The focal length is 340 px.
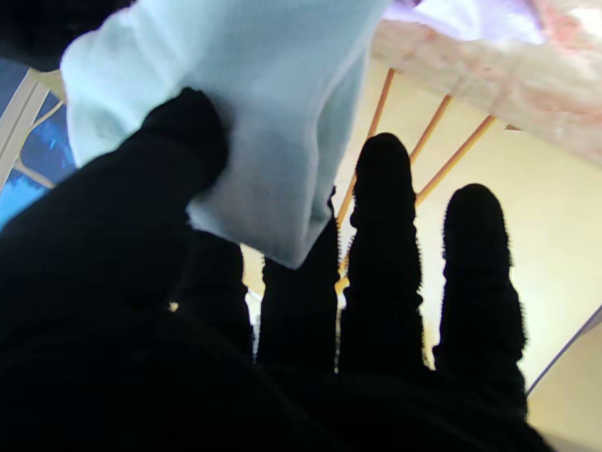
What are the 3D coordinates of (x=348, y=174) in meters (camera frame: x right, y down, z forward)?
(0.078, -0.085, 0.567)

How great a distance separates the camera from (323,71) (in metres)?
0.090

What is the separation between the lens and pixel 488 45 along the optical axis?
310 mm

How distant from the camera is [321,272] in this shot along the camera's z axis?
0.118m

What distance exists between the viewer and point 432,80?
18.22 inches

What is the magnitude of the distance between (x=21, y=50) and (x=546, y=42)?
34.4 cm

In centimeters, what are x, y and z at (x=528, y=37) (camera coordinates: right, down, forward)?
(17.0, -14.0, 25.9)

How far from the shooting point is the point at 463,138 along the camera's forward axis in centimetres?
49.4

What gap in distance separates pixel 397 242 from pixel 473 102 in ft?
1.344

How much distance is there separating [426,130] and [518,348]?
0.464 meters

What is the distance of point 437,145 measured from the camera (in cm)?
51.0

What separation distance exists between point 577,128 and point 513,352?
35.5 centimetres

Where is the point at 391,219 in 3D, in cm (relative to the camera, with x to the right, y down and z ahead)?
(3.0, -0.2, 11.7)

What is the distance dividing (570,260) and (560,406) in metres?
0.194

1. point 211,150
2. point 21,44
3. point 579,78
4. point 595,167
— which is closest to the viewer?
point 211,150

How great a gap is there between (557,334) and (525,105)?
298mm

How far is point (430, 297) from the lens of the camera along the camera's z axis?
1.708 ft

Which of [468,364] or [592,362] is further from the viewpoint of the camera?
[592,362]

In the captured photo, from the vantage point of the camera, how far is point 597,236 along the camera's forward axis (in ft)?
1.416

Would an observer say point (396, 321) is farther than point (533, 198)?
No

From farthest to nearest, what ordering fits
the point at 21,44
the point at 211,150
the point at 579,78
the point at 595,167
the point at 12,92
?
the point at 12,92, the point at 595,167, the point at 579,78, the point at 21,44, the point at 211,150

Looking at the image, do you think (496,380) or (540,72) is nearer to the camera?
(496,380)

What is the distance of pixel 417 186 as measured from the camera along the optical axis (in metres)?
0.524
